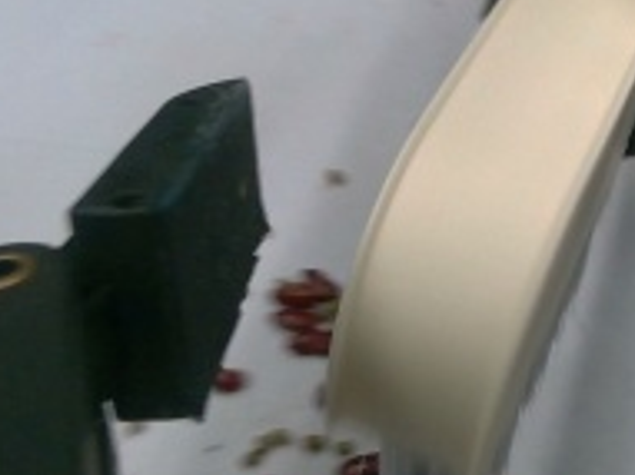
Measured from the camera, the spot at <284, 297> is 242 mm away.
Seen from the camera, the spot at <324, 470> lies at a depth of 209 mm.
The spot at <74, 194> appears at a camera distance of 290 mm.
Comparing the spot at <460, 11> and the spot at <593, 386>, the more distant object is the spot at <460, 11>.
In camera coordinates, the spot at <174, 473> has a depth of 220 mm.
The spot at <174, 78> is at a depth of 316 mm.
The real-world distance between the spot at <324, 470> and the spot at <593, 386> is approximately 80 mm.
